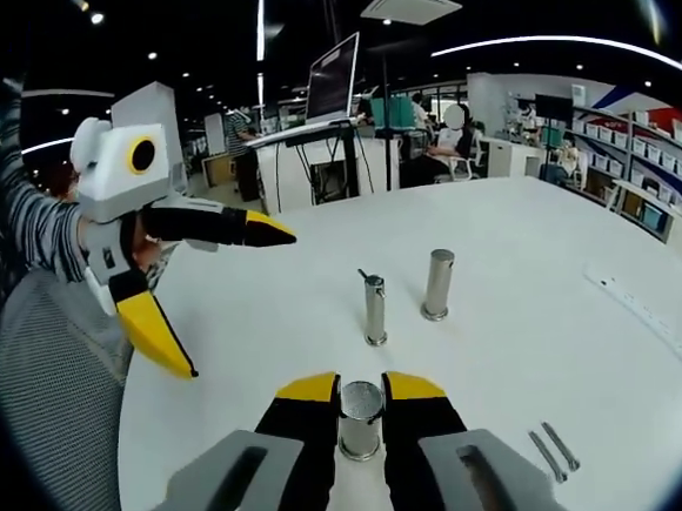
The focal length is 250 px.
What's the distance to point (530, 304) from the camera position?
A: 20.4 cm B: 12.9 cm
A
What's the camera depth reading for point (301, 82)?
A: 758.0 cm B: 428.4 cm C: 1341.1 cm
B
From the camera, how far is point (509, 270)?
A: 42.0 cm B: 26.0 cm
B
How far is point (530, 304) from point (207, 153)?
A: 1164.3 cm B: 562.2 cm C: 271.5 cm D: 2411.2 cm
B
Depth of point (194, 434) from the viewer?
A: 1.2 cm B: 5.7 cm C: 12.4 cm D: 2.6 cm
C
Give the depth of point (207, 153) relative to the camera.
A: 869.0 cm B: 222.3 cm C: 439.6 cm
C
